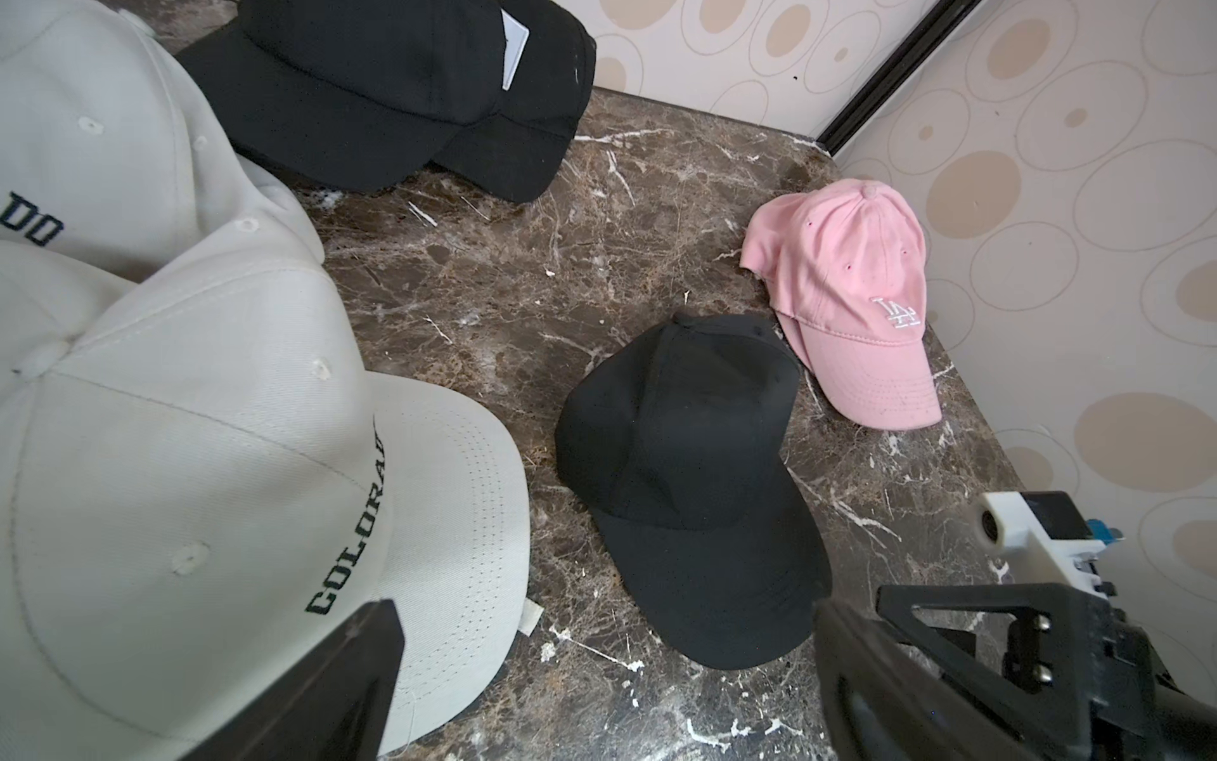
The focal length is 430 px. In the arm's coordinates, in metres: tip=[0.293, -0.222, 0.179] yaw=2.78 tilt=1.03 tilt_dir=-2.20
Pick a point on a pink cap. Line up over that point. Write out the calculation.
Pink cap: at (834, 244)
Where the gripper would land: (482, 626)
Offset right in the image ≈ 0.286 m
Offset up in the image ≈ 0.307 m
Image right, in the arm's axes = (cos(yaw), sin(yaw)) = (cos(2.78), sin(2.78)) = (-0.935, 0.354)
Image up, in the arm's axes = (-sin(yaw), cos(yaw)) = (-0.354, -0.935)
Move = offset right × image right + offset up × image up = 0.286 × (-0.935, 0.354) + 0.307 × (-0.354, -0.935) = (-0.376, -0.186) m
New position = tip + move = (0.293, -0.222) + (-0.376, -0.186) = (-0.083, -0.408) m
Distance to move = √((-0.376)² + (-0.186)²) = 0.419 m
Lined up already (within 0.02 m)? 0.419 ≥ 0.02, so no
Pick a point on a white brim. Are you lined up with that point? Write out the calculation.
White brim: at (454, 579)
Where the gripper would land: (482, 626)
Offset right in the image ≈ -0.018 m
Offset up in the image ≈ 0.021 m
Image right, in the arm's axes = (cos(yaw), sin(yaw)) = (cos(2.78), sin(2.78)) = (-0.935, 0.354)
Image up, in the arm's axes = (-sin(yaw), cos(yaw)) = (-0.354, -0.935)
Move = offset right × image right + offset up × image up = -0.018 × (-0.935, 0.354) + 0.021 × (-0.354, -0.935) = (0.009, -0.026) m
New position = tip + move = (0.293, -0.222) + (0.009, -0.026) = (0.302, -0.248) m
Distance to move = √(0.009² + (-0.026)²) = 0.028 m
Lined up (within 0.02 m)? 0.028 ≥ 0.02, so no
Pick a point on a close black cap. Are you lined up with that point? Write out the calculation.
Close black cap: at (674, 421)
Where the gripper would land: (482, 626)
Offset right in the image ≈ 0.084 m
Offset up in the image ≈ 0.097 m
Image right, in the arm's axes = (cos(yaw), sin(yaw)) = (cos(2.78), sin(2.78)) = (-0.935, 0.354)
Image up, in the arm's axes = (-sin(yaw), cos(yaw)) = (-0.354, -0.935)
Move = offset right × image right + offset up × image up = 0.084 × (-0.935, 0.354) + 0.097 × (-0.354, -0.935) = (-0.113, -0.061) m
New position = tip + move = (0.293, -0.222) + (-0.113, -0.061) = (0.180, -0.283) m
Distance to move = √((-0.113)² + (-0.061)²) = 0.128 m
Lined up (within 0.02 m)? 0.128 ≥ 0.02, so no
